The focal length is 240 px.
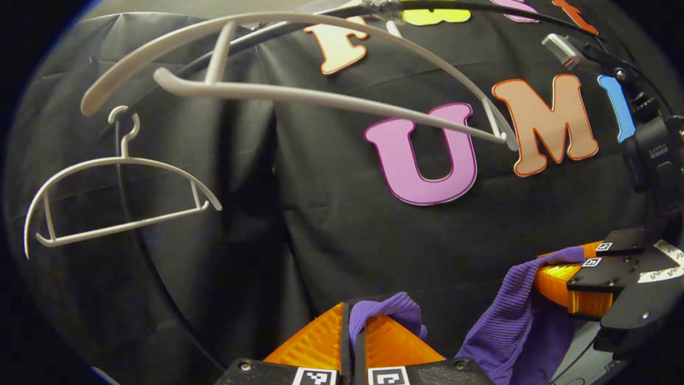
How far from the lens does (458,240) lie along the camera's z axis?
1.807 ft

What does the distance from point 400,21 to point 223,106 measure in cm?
63.1

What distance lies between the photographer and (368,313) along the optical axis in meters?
0.114

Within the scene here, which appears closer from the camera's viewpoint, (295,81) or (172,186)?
(172,186)

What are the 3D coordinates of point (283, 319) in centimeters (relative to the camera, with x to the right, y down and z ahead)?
(-17.7, 41.9, 58.6)

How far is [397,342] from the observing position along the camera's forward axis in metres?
0.089

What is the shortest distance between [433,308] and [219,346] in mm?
586

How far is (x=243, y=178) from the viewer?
618 mm

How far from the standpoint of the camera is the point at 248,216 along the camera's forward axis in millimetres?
595

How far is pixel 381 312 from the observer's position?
11.8 cm

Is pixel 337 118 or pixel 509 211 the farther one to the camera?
pixel 337 118

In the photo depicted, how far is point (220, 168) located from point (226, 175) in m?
0.026

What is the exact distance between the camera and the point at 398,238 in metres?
0.608

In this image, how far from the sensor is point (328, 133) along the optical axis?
670mm

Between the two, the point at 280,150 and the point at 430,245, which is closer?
the point at 430,245

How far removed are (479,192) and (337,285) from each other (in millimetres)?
507

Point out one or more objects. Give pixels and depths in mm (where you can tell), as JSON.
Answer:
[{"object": "black rail", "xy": [487, 7]}, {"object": "purple ribbed garment", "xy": [502, 329], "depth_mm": 112}, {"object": "bare white hanger", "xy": [294, 92]}]

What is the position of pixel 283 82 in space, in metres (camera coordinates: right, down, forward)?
(-0.220, -0.456, 0.765)
